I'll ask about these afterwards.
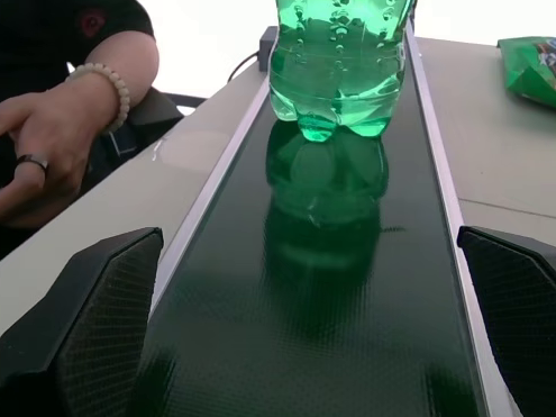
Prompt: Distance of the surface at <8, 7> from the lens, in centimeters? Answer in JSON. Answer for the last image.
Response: {"result_cm": 49.0}

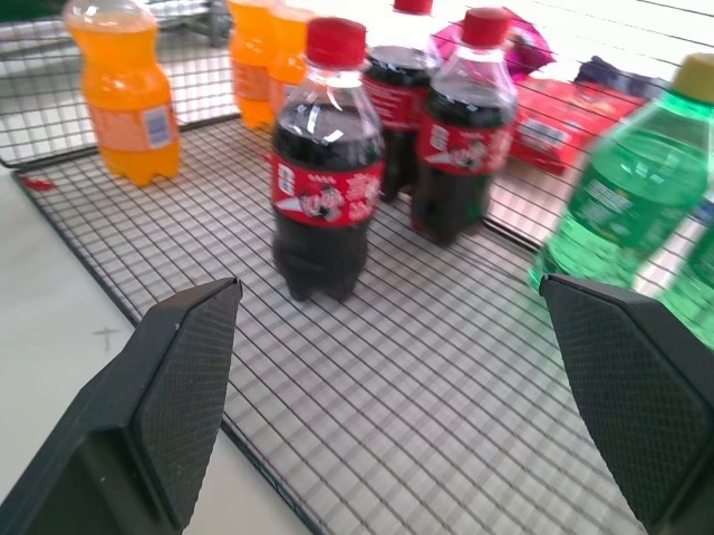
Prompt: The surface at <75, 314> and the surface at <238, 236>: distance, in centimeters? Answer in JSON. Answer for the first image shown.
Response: {"result_cm": 8.2}

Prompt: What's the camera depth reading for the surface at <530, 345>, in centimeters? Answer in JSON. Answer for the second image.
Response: {"result_cm": 28.6}

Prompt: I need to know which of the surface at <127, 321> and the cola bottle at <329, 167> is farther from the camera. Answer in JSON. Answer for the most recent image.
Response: {"result": "surface at <127, 321>"}

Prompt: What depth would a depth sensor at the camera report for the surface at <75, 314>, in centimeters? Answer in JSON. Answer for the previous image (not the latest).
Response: {"result_cm": 6.2}

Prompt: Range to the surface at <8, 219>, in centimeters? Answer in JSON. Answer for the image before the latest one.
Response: {"result_cm": 37.6}

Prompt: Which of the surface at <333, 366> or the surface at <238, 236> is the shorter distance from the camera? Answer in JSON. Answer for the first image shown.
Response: {"result": "surface at <333, 366>"}

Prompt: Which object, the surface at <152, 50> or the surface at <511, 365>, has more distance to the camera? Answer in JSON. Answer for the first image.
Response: {"result": "surface at <152, 50>"}

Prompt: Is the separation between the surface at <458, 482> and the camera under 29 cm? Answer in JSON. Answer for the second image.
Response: {"result": true}

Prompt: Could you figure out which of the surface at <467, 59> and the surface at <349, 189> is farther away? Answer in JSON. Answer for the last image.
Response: {"result": "surface at <467, 59>"}

